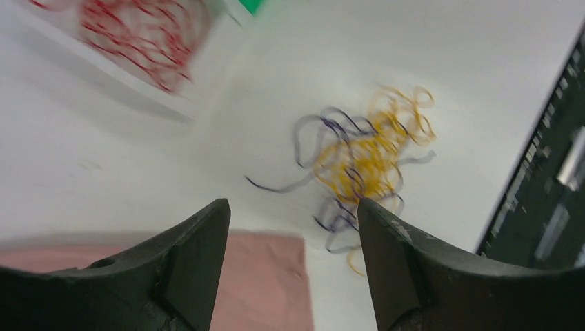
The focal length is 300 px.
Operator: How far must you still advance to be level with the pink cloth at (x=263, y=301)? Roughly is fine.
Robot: 16 mm
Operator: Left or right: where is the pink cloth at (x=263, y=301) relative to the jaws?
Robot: left
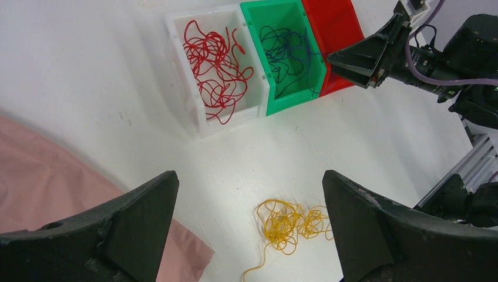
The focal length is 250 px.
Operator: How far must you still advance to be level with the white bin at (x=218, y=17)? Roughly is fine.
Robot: 311 mm
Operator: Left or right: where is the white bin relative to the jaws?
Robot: left
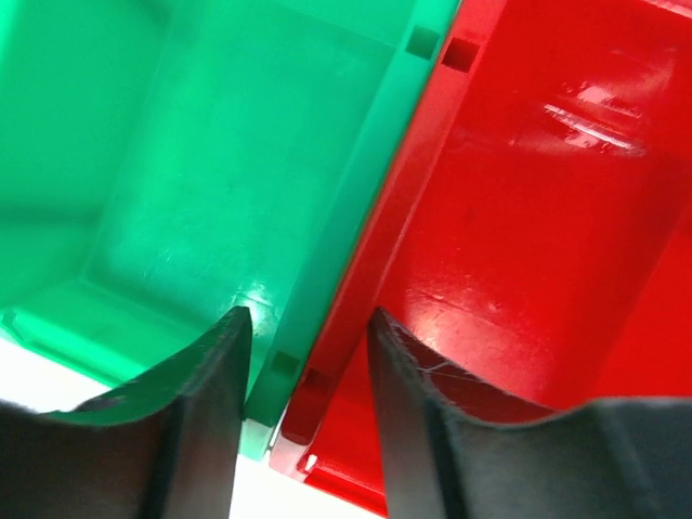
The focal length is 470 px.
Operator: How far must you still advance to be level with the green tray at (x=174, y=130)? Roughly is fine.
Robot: 87 mm
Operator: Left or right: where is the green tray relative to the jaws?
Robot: left
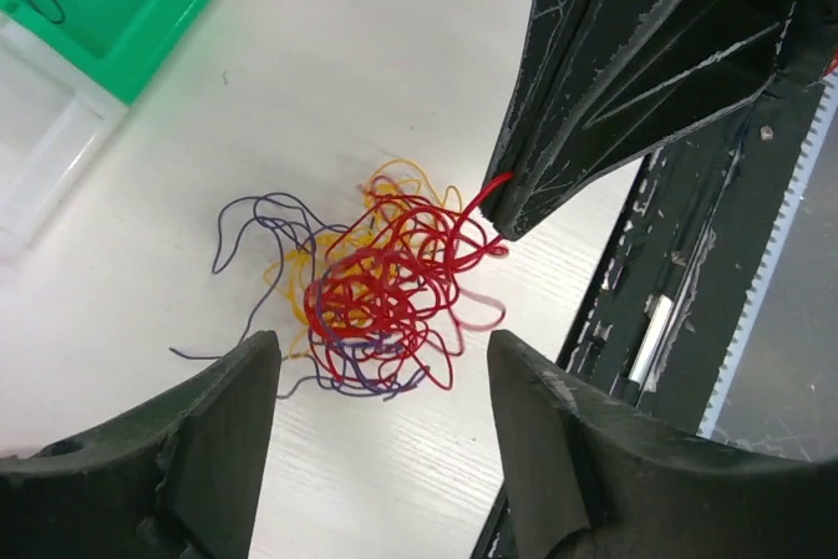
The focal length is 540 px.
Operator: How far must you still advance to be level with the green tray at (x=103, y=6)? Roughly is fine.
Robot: 298 mm
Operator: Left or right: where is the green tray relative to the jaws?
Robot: left
